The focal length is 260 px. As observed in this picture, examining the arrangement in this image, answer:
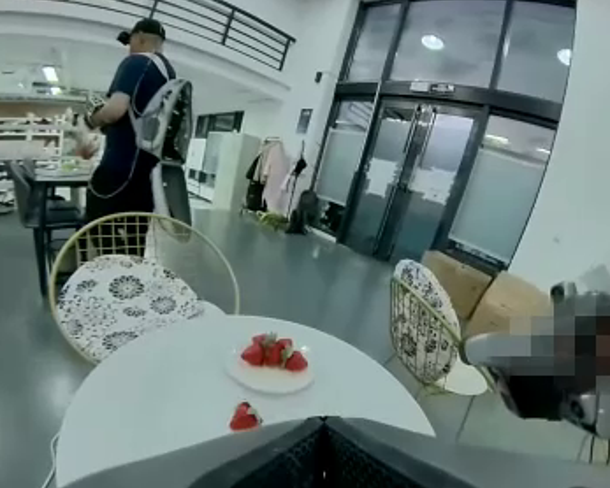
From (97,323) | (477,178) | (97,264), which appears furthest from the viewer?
(477,178)

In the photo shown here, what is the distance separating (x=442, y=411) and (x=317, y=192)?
4.026m

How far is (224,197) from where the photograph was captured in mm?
5103

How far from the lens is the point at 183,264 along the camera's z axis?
94.80 inches

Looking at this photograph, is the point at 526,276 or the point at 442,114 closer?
the point at 526,276

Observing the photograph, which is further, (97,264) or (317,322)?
(317,322)

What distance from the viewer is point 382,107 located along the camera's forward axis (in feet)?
12.746

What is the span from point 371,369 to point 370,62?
4.866 meters

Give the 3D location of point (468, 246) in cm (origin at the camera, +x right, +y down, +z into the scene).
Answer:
(210.3, -1.9, 311.3)

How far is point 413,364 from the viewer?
29.57 inches

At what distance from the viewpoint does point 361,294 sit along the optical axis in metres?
2.725

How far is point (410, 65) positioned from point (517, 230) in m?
2.799

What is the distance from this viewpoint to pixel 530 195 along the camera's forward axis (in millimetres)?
2603

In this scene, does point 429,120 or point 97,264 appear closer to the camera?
point 97,264

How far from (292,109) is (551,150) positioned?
3.957 m

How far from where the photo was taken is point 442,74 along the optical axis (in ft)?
10.586

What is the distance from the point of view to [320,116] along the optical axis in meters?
4.317

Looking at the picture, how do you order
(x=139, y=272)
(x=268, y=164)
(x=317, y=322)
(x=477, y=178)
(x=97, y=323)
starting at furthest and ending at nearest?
(x=268, y=164)
(x=477, y=178)
(x=317, y=322)
(x=139, y=272)
(x=97, y=323)

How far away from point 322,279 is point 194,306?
7.010 feet

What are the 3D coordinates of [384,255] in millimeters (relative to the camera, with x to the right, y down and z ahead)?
(1195, 156, 3928)

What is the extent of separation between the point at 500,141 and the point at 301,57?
11.848ft

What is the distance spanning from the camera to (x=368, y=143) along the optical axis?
13.166ft

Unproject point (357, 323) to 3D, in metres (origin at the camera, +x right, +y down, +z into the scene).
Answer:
(0.442, 0.665, 2.124)
